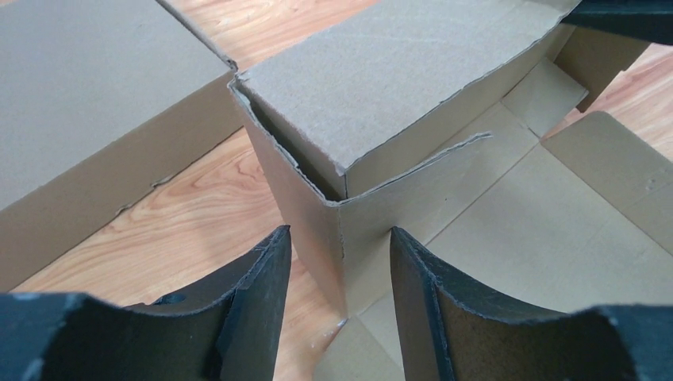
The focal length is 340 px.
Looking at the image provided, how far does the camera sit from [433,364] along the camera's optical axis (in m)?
0.08

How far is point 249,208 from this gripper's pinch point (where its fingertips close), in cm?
16.2

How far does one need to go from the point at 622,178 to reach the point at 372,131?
12.95 inches

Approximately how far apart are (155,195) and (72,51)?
0.424ft

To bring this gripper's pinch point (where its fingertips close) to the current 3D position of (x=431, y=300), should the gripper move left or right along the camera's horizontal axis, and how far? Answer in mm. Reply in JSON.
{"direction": "right", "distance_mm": 22}

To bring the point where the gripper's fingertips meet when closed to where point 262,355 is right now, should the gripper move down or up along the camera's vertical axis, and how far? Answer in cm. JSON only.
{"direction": "down", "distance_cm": 2.8}

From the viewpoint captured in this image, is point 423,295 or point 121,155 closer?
point 423,295

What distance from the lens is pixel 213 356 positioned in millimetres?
60

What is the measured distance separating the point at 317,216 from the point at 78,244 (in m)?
0.24

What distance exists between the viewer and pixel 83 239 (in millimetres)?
266

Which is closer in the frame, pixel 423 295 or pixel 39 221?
pixel 423 295

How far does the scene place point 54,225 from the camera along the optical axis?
24.2 cm

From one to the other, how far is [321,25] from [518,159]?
0.26 meters

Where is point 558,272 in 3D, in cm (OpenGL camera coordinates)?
(18.3, -6.7, -28.8)

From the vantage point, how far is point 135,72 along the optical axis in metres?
0.27

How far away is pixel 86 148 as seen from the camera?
0.23 meters

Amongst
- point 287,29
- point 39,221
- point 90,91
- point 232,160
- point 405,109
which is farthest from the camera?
point 287,29

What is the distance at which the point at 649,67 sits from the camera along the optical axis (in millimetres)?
407

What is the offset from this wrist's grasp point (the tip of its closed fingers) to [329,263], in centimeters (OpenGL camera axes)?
(-0.5, -1.7, -1.9)

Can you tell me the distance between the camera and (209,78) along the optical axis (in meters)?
0.27

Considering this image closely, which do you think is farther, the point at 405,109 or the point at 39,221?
the point at 39,221

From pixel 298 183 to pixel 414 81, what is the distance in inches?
2.14

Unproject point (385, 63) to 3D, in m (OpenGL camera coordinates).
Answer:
(0.016, 0.048, -0.126)

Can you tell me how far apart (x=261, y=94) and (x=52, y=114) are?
220 millimetres

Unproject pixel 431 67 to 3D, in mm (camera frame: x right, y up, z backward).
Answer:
(32, 46, -124)

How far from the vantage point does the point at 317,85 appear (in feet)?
0.40

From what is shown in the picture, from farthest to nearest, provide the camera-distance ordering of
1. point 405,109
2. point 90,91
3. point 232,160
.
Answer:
point 232,160 → point 90,91 → point 405,109
